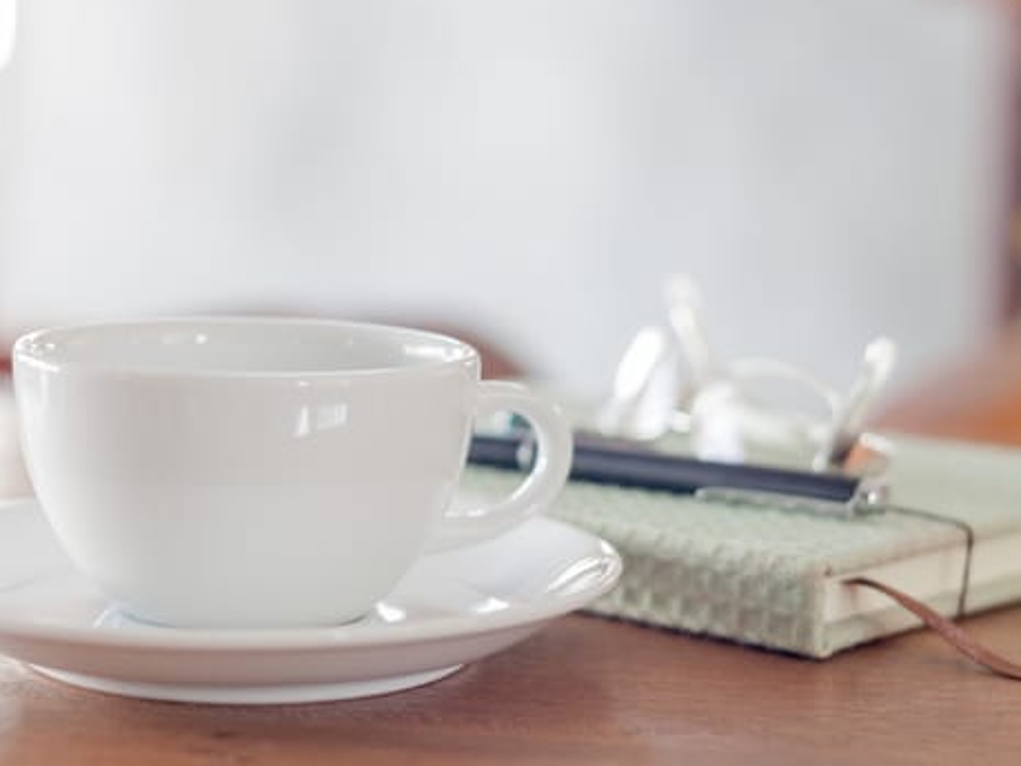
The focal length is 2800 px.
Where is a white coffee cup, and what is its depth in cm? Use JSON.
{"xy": [263, 460], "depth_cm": 53.8}
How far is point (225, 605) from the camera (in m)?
0.551
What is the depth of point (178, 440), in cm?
53.8
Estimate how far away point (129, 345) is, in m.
0.598
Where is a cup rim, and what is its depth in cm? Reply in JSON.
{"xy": [52, 360], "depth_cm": 55.6}
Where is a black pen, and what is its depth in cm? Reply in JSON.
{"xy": [686, 474], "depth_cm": 67.6}
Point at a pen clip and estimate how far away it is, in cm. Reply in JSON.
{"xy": [800, 502], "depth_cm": 65.8}
